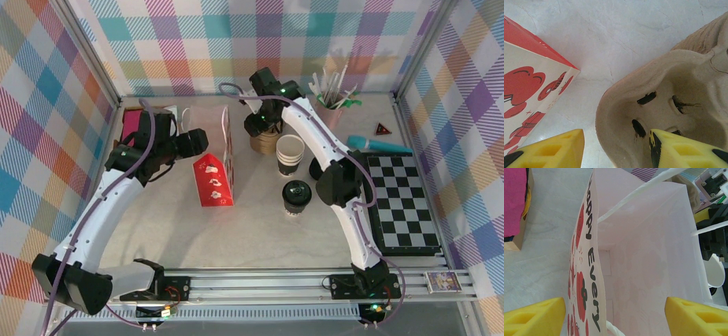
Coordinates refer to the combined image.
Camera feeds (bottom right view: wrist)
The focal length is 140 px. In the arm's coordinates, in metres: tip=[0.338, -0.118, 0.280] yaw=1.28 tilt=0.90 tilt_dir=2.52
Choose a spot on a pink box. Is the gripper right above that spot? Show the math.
Pink box: pixel (514, 199)
Where the gripper would land: (572, 306)
Offset right in the image ≈ -0.147 m
Offset up in the image ≈ 0.212 m
Image right, in the arm's axes = (cos(yaw), sin(yaw)) = (cos(1.28), sin(1.28)) = (0.287, 0.958)
Image up, in the arm's axes = (-sin(yaw), cos(yaw)) = (-0.958, 0.287)
Move = offset right × image right + offset up × image up = -0.147 × (0.287, 0.958) + 0.212 × (-0.958, 0.287) = (-0.245, -0.080) m
New position = tip + move = (0.338, -0.118) + (-0.245, -0.080) = (0.093, -0.198) m
Length of the move = √((-0.245)² + (-0.080)²) = 0.258 m
Lined up (within 0.02 m)? 0.258 ≥ 0.02, so no
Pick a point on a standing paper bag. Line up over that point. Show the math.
Standing paper bag: pixel (654, 259)
Where the gripper would land: (572, 306)
Offset right in the image ≈ 0.091 m
Offset up in the image ≈ 0.064 m
Image right, in the arm's axes = (cos(yaw), sin(yaw)) = (cos(1.28), sin(1.28)) = (0.287, 0.958)
Image up, in the arm's axes = (-sin(yaw), cos(yaw)) = (-0.958, 0.287)
Move = offset right × image right + offset up × image up = 0.091 × (0.287, 0.958) + 0.064 × (-0.958, 0.287) = (-0.035, 0.106) m
New position = tip + move = (0.338, -0.118) + (-0.035, 0.106) = (0.303, -0.012) m
Length of the move = √((-0.035)² + 0.106²) = 0.112 m
Lined up before the move (within 0.02 m)? 0.112 ≥ 0.02, so no
